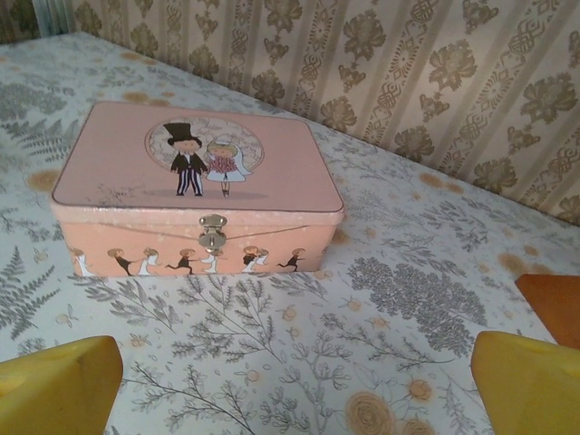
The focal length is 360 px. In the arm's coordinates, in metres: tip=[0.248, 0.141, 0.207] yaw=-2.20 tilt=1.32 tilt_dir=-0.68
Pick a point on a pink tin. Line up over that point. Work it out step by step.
Pink tin: pixel (195, 173)
Where the gripper would land: below the picture
Error right in the picture ≈ -0.068 m
Error up in the picture ≈ 0.224 m
Picture right, in the arm's axes = (cos(yaw), sin(yaw)) = (cos(-2.20), sin(-2.20)) = (-0.589, -0.808)
Picture up, in the arm's axes = (-sin(yaw), cos(yaw)) = (0.808, -0.589)
Move = error right * picture right + error up * picture up = -0.068 * (-0.589, -0.808) + 0.224 * (0.808, -0.589) = (0.221, -0.077) m
Goal = tip + move = (0.248, 0.141) + (0.221, -0.077) = (0.469, 0.064) m
Length of the move = sqrt(0.221^2 + (-0.077)^2) = 0.234 m
Lined up before moving (within 0.02 m)? 0.234 >= 0.02, so no
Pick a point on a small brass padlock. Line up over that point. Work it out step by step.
Small brass padlock: pixel (213, 232)
Where the gripper would land: below the picture
Error right in the picture ≈ -0.043 m
Error up in the picture ≈ 0.175 m
Picture right, in the arm's axes = (cos(yaw), sin(yaw)) = (cos(-2.20), sin(-2.20)) = (-0.589, -0.808)
Picture up, in the arm's axes = (-sin(yaw), cos(yaw)) = (0.808, -0.589)
Move = error right * picture right + error up * picture up = -0.043 * (-0.589, -0.808) + 0.175 * (0.808, -0.589) = (0.167, -0.068) m
Goal = tip + move = (0.248, 0.141) + (0.167, -0.068) = (0.415, 0.073) m
Length of the move = sqrt(0.167^2 + (-0.068)^2) = 0.180 m
Lined up before moving (within 0.02 m)? 0.180 >= 0.02, so no
